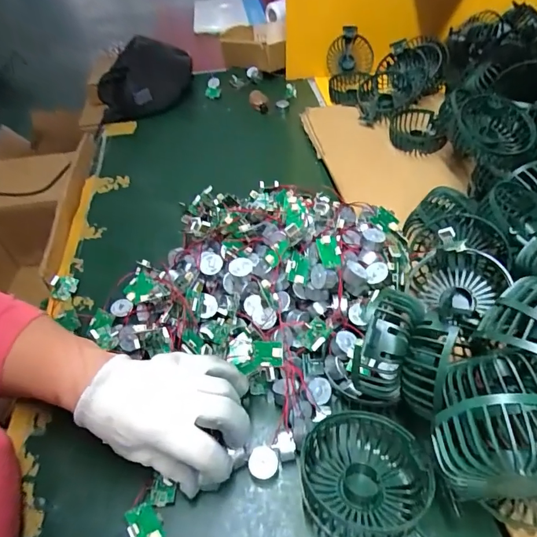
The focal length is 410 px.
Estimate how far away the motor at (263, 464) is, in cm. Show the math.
Edges: (263, 444), (263, 480)
Actual size ≈ 2.8 cm
Size in pixels = 480 - 444 = 36 px
Depth = focal length · actual size / size in pixels = 410 · 2.8 / 36 = 31.9 cm
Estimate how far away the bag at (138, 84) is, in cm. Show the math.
Edges: (99, 79), (192, 79)
Actual size ≈ 18.0 cm
Size in pixels = 192 - 99 = 93 px
Depth = focal length · actual size / size in pixels = 410 · 18.0 / 93 = 79.4 cm
